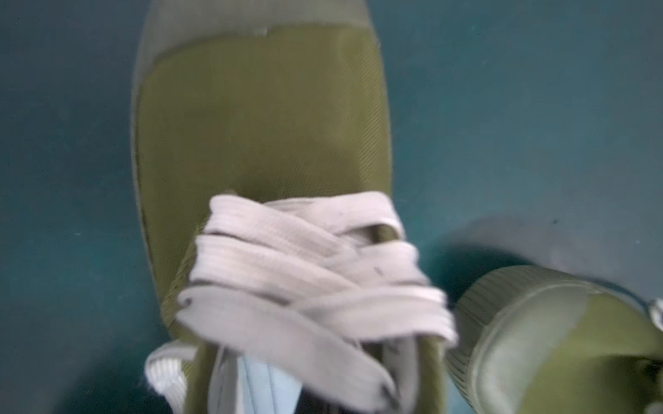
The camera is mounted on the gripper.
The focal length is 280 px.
The distance from the camera to the spot at pixel (73, 87) is 4.6 in.
The spot at pixel (438, 83) lies at a distance from the spot at pixel (120, 277) of about 7.3 in.
The camera is separated from the spot at pixel (419, 53) by 5.9 in.
Looking through the camera, the spot at pixel (120, 277) is about 5.2 in away.
Looking at the spot at pixel (438, 83) and the spot at pixel (30, 135), the camera sits closer to the spot at pixel (30, 135).
